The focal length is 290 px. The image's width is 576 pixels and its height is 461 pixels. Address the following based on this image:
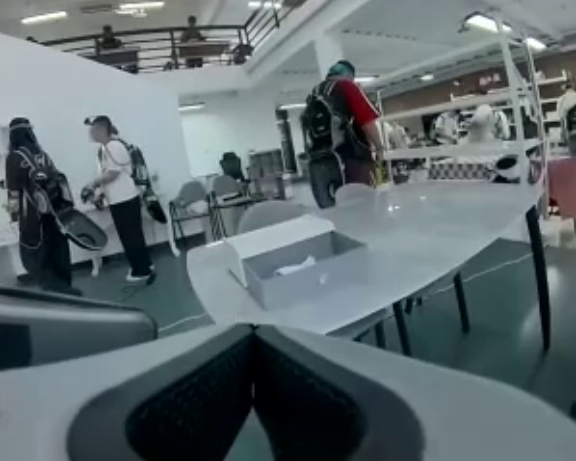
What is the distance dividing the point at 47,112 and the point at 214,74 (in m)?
2.849

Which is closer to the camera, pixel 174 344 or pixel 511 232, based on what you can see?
pixel 174 344

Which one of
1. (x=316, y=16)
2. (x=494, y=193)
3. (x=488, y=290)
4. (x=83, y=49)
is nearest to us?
(x=494, y=193)

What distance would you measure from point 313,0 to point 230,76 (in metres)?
2.214

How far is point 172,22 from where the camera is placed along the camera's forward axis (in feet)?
16.407

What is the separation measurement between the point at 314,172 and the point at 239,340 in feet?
6.646

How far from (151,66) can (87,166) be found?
242.8 centimetres

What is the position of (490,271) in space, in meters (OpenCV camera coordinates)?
(1.338, 0.300, 1.765)

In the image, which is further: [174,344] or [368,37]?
[368,37]

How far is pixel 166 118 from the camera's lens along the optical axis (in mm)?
3151

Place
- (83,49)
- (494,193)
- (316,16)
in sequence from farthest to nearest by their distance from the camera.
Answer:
(83,49) → (316,16) → (494,193)

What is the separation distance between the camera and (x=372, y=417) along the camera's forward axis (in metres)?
0.060

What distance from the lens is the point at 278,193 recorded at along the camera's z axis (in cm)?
549.4

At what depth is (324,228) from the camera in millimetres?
683

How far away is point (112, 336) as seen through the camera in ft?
0.371

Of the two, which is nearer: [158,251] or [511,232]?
[511,232]

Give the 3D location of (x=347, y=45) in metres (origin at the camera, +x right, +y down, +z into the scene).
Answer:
(0.983, -2.817, 3.906)

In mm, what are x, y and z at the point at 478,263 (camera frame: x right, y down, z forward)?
(1344, 262, 1905)

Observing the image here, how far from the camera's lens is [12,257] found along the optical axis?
2574mm

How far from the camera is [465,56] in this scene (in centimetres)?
205.4

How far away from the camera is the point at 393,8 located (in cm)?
287.2

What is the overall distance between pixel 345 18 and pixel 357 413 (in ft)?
11.589

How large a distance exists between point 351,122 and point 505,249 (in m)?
1.514
